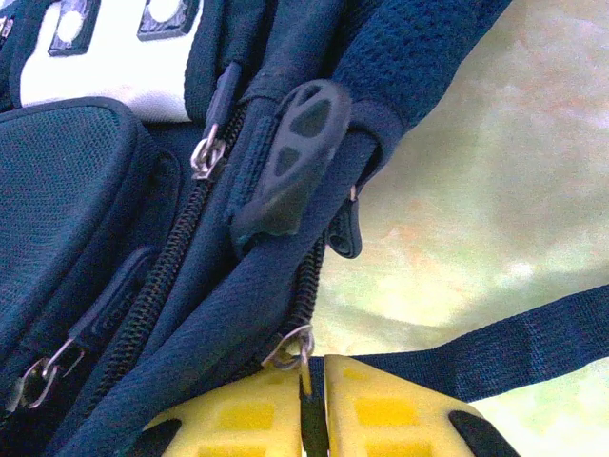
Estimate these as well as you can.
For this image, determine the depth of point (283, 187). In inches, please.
Roughly 2.6 inches from the viewpoint.
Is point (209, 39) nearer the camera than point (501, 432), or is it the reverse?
Point (209, 39) is closest.
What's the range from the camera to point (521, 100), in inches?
Looks like 6.3 inches.
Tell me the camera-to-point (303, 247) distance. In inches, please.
Point (303, 247) sits about 2.9 inches away.
